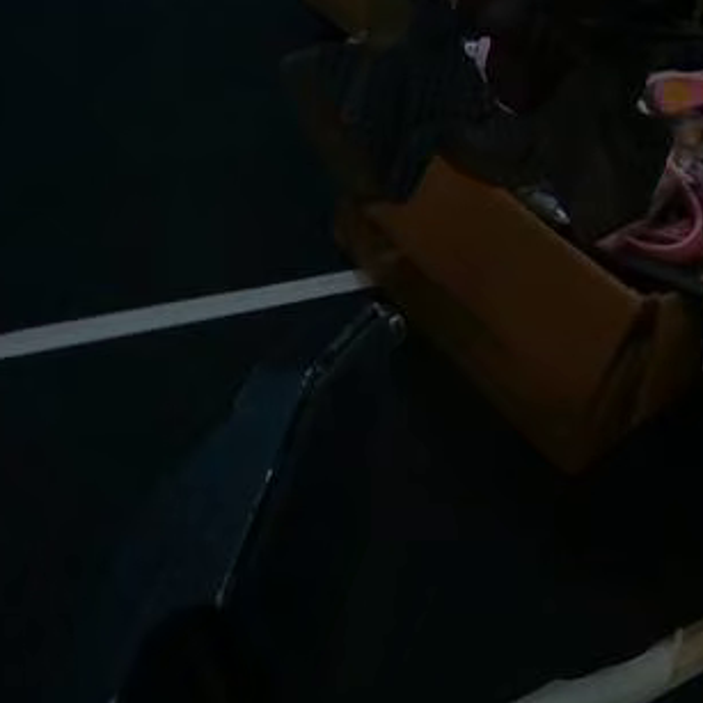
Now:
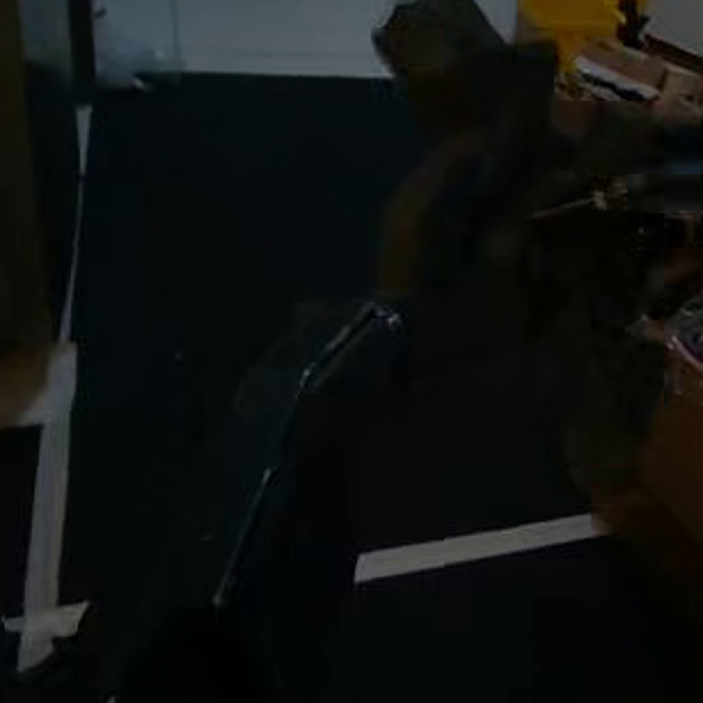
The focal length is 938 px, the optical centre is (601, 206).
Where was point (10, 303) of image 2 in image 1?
out of view
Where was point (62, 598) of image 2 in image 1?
out of view
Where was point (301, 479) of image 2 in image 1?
on the gripper
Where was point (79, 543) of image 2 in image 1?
out of view
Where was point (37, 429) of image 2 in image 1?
out of view
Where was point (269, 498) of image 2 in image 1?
on the gripper
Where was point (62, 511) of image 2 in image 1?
out of view
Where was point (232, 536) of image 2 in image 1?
on the gripper
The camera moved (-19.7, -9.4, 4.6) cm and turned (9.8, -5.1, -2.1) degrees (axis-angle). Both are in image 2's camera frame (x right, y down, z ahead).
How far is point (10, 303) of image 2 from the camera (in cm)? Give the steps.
Match in image 1: out of view, so can't triangulate
Estimated depth ~ 105.7 cm
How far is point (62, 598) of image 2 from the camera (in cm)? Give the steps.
Match in image 1: out of view, so can't triangulate
Estimated depth ~ 88.9 cm
